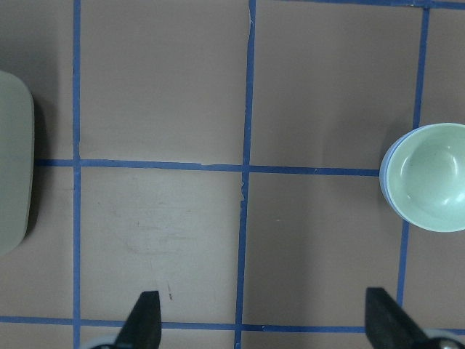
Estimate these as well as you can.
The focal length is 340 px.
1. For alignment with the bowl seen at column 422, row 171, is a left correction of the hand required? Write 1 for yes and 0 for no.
0
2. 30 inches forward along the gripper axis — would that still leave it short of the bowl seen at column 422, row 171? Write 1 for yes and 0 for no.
0
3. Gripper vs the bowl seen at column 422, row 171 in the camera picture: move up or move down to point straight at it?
Up
